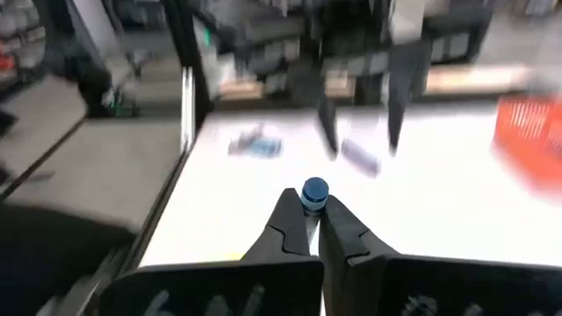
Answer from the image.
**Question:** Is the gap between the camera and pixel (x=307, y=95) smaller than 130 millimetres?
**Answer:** Nope.

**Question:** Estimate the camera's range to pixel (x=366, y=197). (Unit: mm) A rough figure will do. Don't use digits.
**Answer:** Four hundred thirty-two millimetres.

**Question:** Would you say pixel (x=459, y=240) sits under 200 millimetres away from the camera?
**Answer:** Nope.

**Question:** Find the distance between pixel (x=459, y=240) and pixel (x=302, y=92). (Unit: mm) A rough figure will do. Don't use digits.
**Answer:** Two hundred eighty-eight millimetres.

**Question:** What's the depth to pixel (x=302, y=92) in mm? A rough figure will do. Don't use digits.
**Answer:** Two hundred sixty millimetres.

